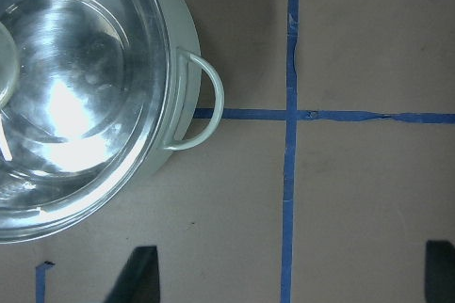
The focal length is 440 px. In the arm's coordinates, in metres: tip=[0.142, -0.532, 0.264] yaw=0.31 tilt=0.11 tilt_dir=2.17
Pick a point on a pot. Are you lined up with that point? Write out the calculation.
Pot: pixel (79, 66)
Going straight down, the gripper lands at: (278, 158)
Gap right in the image ≈ -0.167 m
Gap up in the image ≈ 0.089 m
Image right, in the arm's axes = (cos(yaw), sin(yaw)) = (cos(0.31), sin(0.31)) = (0.952, 0.305)
Image up, in the arm's axes = (-sin(yaw), cos(yaw)) = (-0.305, 0.952)
Move = gap right × image right + gap up × image up = -0.167 × (0.952, 0.305) + 0.089 × (-0.305, 0.952) = (-0.186, 0.034) m
New position = tip + move = (0.142, -0.532) + (-0.186, 0.034) = (-0.044, -0.498) m
Length of the move = √((-0.186)² + 0.034²) = 0.189 m
Lined up (within 0.02 m)? 0.189 ≥ 0.02, so no
